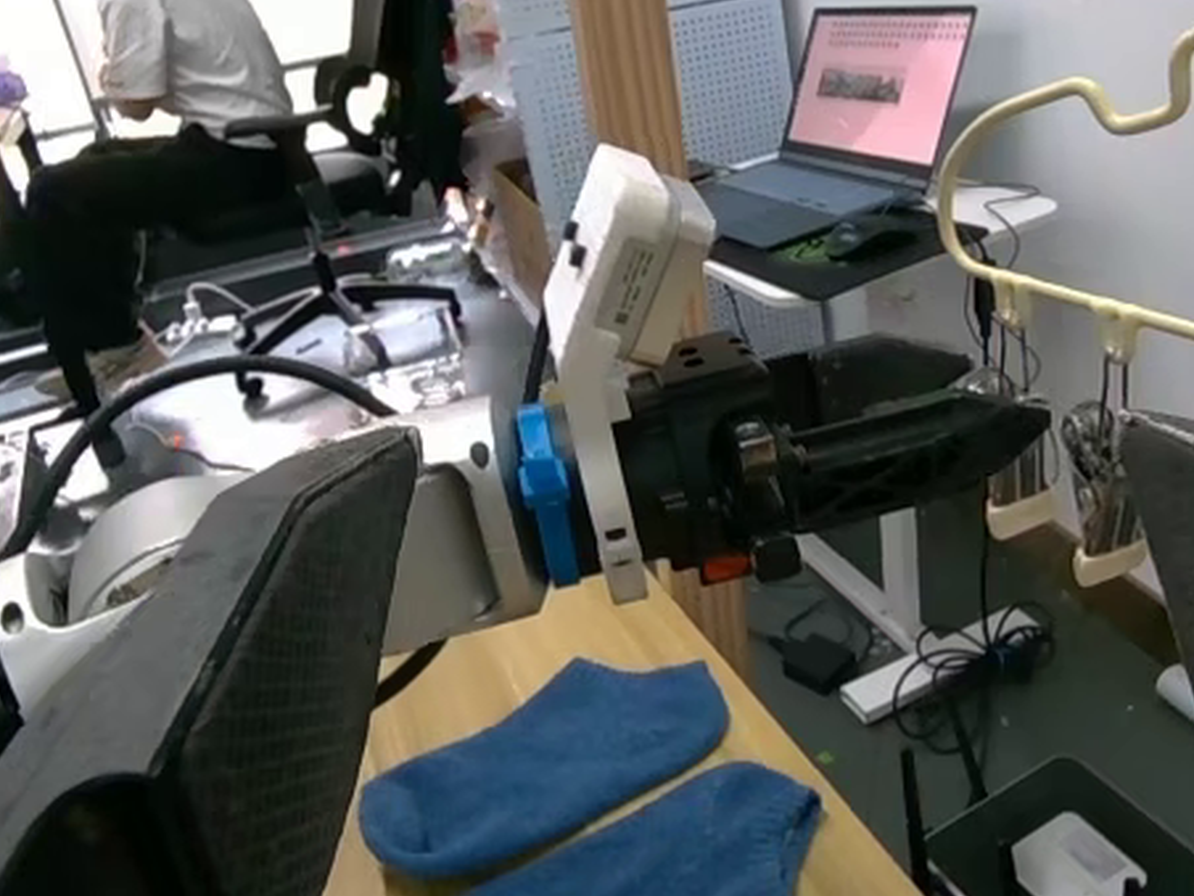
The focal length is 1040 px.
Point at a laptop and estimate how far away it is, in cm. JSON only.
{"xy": [883, 67], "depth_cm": 156.0}
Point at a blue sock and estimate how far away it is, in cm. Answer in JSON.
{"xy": [603, 736], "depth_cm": 50.7}
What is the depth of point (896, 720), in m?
1.353
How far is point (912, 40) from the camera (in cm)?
151.9
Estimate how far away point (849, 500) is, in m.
0.289
